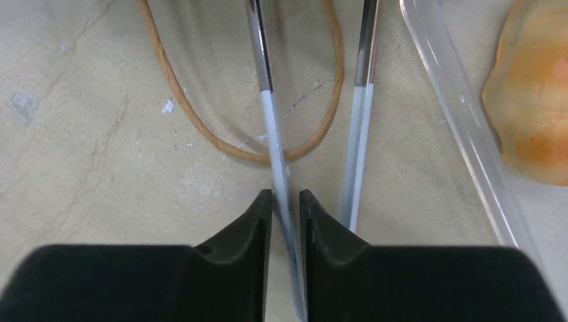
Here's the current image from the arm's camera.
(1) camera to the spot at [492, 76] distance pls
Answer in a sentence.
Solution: The camera is separated from the spot at [492, 76] by 12.5 centimetres.
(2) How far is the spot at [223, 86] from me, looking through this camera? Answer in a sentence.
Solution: Along the camera's viewing axis, the spot at [223, 86] is 14.8 centimetres out.
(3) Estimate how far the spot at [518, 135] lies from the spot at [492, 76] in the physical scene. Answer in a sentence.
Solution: The segment joining the spot at [492, 76] and the spot at [518, 135] has a length of 2.9 centimetres.
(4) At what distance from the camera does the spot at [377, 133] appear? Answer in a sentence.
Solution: The camera sees the spot at [377, 133] at a depth of 14.3 centimetres.
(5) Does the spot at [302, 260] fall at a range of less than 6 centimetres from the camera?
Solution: No
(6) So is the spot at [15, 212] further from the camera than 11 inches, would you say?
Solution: No
